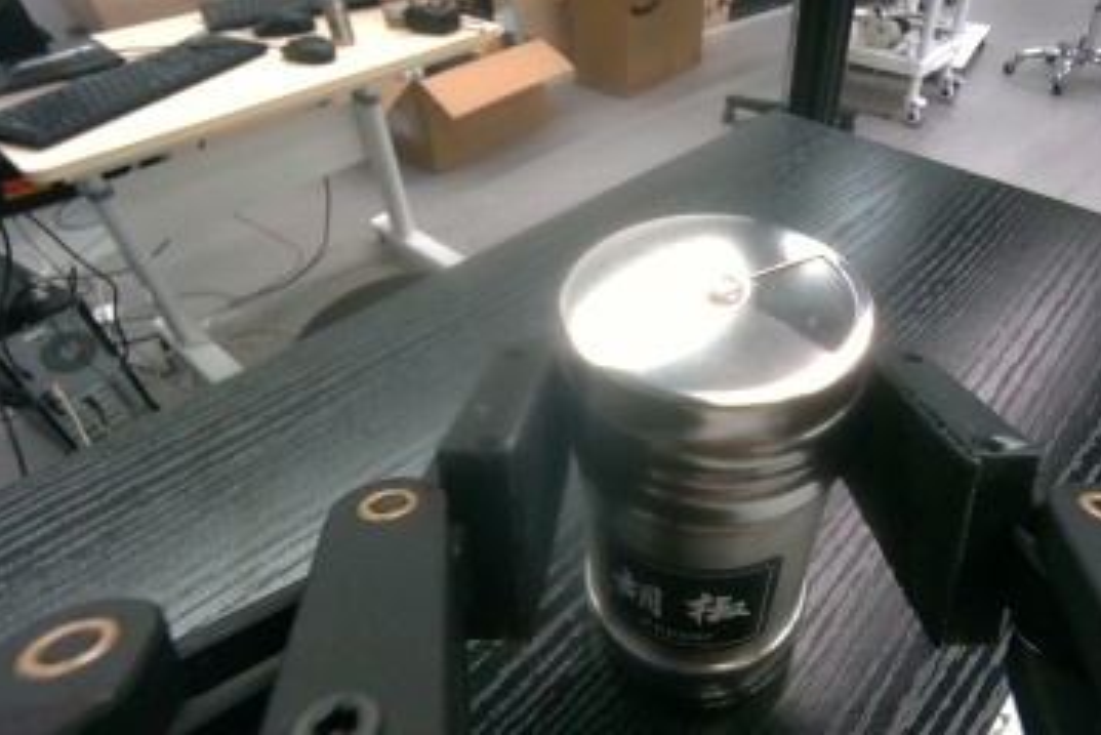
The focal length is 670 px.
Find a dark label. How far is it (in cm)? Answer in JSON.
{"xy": [699, 610], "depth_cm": 8.6}
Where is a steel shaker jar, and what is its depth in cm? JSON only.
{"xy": [718, 312], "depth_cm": 7.5}
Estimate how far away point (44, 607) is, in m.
0.138
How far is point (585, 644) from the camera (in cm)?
13.1
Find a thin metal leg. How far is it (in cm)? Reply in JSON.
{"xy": [392, 222], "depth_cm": 173.4}
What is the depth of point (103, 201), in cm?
122.6
